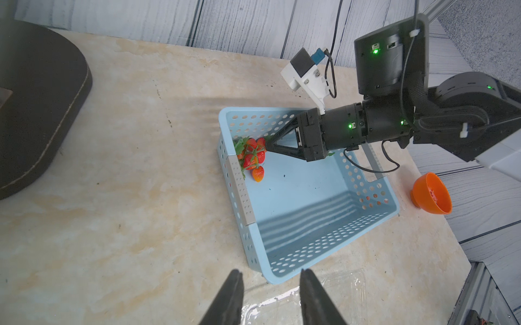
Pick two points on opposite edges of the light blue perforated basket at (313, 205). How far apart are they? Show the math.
Real span ≈ 21.3 cm
Edges: (248, 107), (335, 251)
Span in the image = √((335 − 248)² + (251 − 107)²) = 168 px
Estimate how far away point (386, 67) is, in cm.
18.6
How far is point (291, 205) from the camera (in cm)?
32.2
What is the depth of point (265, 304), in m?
0.252
